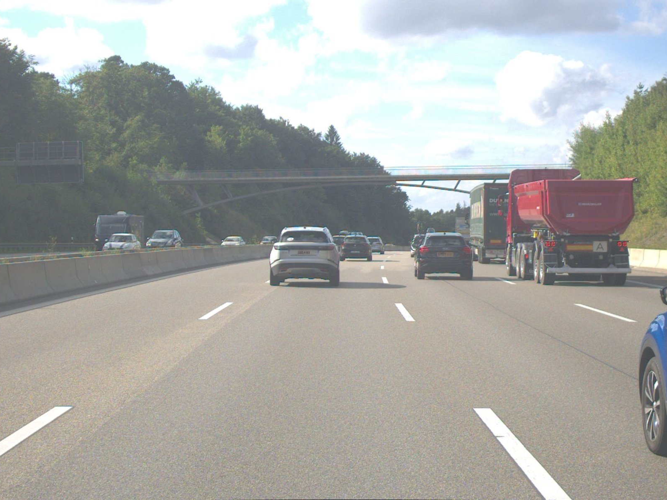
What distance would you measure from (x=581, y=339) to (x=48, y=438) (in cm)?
1140

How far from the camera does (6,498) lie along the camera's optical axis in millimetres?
8155

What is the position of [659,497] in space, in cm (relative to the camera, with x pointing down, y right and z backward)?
(142, 188, -822)

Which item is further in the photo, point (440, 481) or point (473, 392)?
point (473, 392)

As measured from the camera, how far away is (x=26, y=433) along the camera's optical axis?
10680 mm

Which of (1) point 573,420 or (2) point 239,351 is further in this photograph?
(2) point 239,351

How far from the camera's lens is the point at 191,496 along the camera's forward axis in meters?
8.18

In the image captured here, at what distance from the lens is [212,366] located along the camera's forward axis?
16036 millimetres

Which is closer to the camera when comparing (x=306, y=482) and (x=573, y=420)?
(x=306, y=482)

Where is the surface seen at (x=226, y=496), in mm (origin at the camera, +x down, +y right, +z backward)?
(1408, -618, -8222)

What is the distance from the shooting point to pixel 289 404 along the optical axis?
12.4 meters

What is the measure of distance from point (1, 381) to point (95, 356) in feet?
9.37

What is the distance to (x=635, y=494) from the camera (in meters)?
8.34

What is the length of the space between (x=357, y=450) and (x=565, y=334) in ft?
37.3

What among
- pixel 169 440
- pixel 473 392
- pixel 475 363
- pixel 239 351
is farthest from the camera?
pixel 239 351

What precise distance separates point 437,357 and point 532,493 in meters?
8.87

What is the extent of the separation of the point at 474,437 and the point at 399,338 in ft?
30.6

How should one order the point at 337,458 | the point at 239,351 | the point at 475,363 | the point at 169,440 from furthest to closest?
the point at 239,351 > the point at 475,363 > the point at 169,440 > the point at 337,458

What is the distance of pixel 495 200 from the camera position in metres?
68.2

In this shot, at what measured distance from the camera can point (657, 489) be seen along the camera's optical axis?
8476 millimetres

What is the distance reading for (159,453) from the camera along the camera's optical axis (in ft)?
32.1

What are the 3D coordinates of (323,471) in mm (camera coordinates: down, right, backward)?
(1377, -64, -8948)

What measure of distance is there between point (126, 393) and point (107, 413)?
135 centimetres
